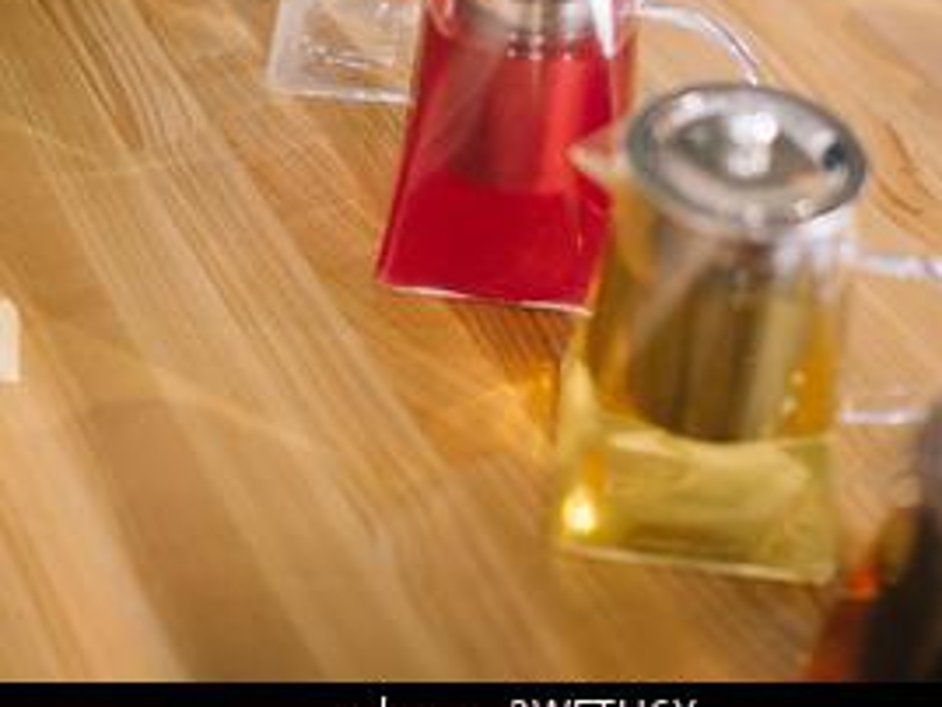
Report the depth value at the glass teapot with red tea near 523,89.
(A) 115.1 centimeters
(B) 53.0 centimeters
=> (A)
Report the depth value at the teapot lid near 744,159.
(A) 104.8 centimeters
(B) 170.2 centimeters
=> (A)
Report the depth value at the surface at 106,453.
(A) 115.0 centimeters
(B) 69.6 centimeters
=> (A)
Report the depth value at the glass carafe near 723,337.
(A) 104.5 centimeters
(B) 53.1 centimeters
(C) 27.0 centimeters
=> (A)
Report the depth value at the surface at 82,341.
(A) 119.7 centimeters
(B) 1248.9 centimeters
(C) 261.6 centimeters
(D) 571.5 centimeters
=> (A)
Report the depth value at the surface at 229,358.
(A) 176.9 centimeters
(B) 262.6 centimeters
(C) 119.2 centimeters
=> (C)
